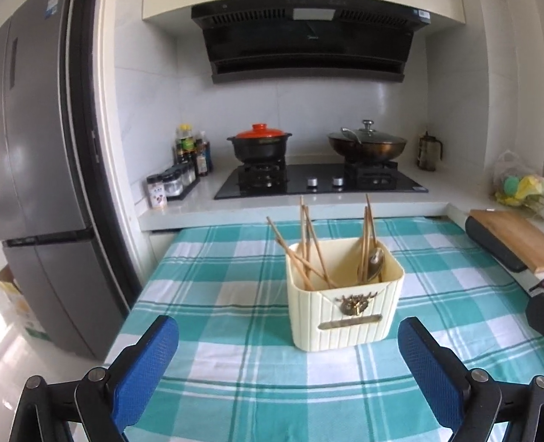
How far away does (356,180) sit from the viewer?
946mm

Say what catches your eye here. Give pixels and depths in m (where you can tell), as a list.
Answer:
- cream ribbed utensil holder (344, 311): 0.324 m
- metal spoon (373, 258): 0.398 m
- fridge (33, 174)

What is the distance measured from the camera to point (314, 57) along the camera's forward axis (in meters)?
0.969

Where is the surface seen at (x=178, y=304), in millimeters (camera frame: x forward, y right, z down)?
(484, -188, 164)

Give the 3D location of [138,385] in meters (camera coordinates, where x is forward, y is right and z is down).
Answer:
(0.071, -0.049, 0.056)

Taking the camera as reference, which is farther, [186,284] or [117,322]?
[117,322]

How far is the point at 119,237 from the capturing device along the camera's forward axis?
0.735 m

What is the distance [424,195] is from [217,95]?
39.70 inches

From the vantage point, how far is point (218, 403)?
28.9 cm

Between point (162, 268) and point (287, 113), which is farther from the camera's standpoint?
point (287, 113)

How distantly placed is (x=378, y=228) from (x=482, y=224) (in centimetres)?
31.5

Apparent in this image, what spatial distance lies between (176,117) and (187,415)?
3.911 feet

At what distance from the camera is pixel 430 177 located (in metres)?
0.998

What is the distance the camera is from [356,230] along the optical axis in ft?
2.305

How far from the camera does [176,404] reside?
284mm

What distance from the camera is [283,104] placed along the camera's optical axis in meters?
1.171

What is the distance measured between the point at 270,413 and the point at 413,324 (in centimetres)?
28.0

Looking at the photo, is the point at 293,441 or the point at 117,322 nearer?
the point at 293,441
